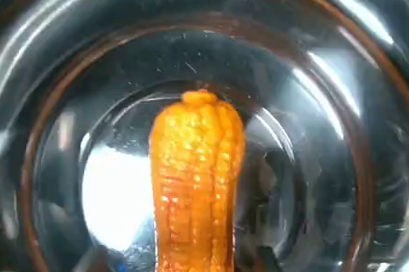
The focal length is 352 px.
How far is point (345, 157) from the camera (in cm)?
21.6
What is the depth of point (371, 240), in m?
0.204
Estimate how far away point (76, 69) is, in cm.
18.5
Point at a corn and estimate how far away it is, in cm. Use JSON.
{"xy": [196, 214], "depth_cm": 14.8}
